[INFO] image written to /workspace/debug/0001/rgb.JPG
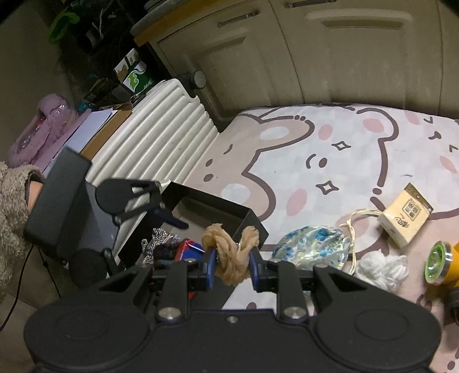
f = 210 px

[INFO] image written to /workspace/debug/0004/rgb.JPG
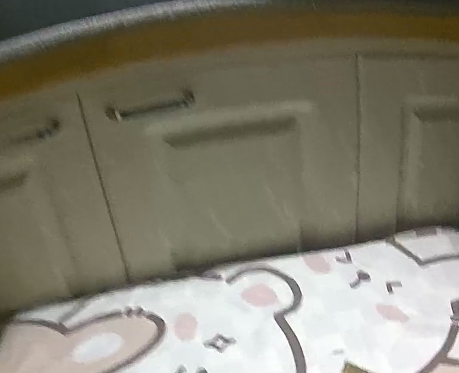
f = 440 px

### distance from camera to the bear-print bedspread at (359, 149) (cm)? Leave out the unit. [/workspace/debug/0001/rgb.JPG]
32.8

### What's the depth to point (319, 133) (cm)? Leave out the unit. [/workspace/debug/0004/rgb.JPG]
59.2

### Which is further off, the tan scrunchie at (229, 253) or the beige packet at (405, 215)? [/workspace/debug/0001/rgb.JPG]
beige packet

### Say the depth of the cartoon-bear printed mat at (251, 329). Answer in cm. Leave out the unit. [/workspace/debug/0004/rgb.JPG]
51.1

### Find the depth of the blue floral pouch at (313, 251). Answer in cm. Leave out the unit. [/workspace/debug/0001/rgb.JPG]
23.7

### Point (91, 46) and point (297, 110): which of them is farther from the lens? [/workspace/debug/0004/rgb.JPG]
point (297, 110)

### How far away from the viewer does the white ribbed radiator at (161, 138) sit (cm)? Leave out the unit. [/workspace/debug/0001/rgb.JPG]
42.3

